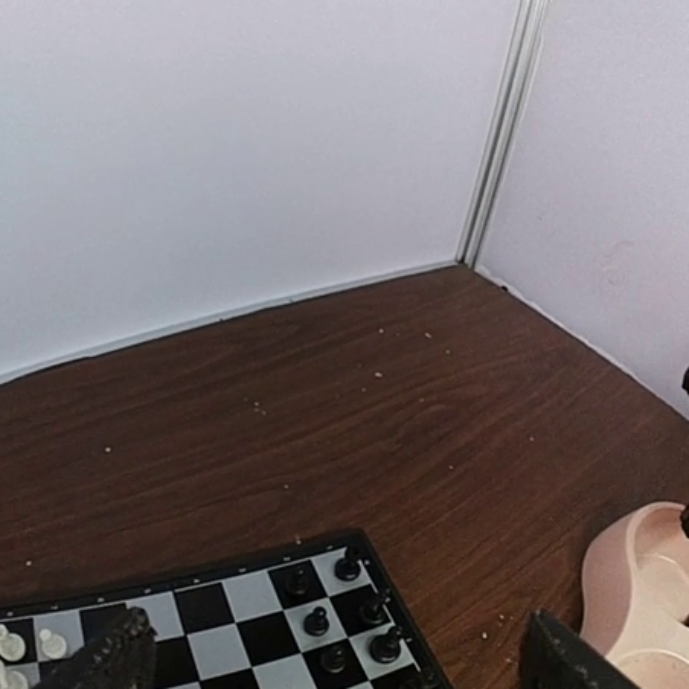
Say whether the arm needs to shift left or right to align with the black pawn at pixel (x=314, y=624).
left
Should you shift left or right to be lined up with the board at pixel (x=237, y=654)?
left
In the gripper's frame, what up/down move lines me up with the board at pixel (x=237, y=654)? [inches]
down: 7.0 in
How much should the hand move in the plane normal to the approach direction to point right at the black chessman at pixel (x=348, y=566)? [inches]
right: 0.2 in, down: 6.5 in
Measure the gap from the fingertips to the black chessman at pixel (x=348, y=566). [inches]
9.7 in
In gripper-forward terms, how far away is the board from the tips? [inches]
4.6 in
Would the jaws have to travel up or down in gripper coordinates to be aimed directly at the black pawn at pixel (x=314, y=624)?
down
